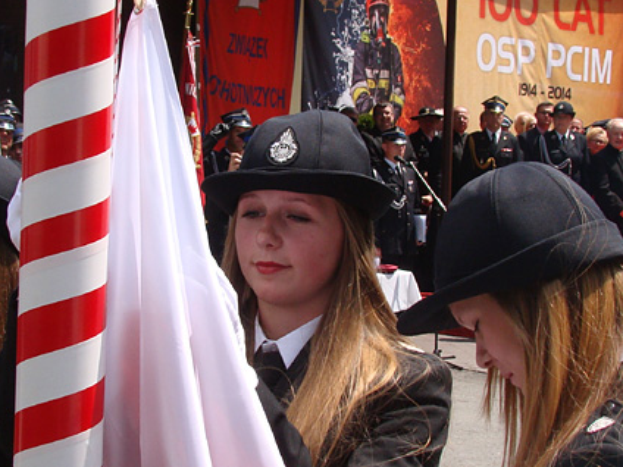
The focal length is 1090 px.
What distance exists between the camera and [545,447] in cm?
164

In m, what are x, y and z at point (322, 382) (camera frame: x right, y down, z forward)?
(0.02, 0.31, 2.25)

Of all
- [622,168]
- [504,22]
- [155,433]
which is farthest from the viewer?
[504,22]

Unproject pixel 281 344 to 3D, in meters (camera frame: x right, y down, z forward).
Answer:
(-0.07, 0.25, 2.45)

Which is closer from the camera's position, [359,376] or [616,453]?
[616,453]

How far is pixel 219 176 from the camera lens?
2512 mm

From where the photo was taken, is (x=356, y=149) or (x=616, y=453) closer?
(x=616, y=453)

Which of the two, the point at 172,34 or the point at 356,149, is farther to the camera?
the point at 172,34

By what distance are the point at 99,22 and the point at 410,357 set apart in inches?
40.4

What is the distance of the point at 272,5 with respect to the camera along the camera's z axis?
1454 cm

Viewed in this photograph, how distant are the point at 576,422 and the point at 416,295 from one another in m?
8.53

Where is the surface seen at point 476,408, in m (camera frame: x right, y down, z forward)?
(1.44, 1.53, 9.44)

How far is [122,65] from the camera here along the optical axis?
2.01 metres

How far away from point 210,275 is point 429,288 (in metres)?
12.2

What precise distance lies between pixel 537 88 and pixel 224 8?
28.1ft

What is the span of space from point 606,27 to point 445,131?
933 cm

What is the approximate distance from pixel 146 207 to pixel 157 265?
113mm

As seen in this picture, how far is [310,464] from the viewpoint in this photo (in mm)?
1923

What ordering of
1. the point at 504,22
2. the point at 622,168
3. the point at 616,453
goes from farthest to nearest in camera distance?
the point at 504,22 > the point at 622,168 > the point at 616,453

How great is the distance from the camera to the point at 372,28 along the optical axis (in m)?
17.1

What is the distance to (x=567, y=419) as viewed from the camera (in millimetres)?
1633

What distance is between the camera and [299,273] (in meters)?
2.42

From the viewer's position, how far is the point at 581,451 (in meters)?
1.52
